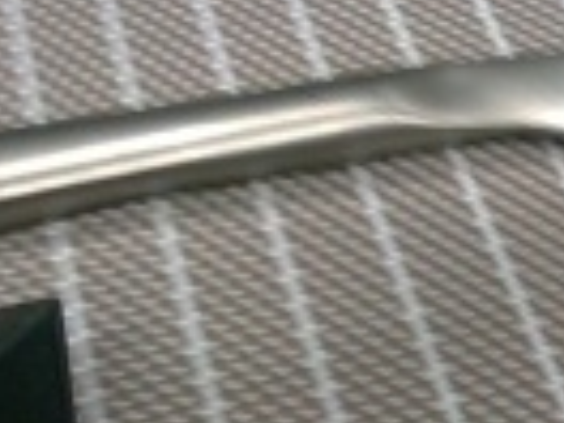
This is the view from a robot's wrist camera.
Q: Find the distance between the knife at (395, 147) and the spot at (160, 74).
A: 3.5 centimeters
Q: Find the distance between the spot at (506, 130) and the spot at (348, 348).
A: 3.6 centimeters
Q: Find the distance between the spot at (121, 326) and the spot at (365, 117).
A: 4.0 centimeters
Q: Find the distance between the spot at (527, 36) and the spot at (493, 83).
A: 1.5 centimeters
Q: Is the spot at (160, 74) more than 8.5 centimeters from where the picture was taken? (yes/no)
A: Yes
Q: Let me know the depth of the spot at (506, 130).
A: 12.1 centimeters
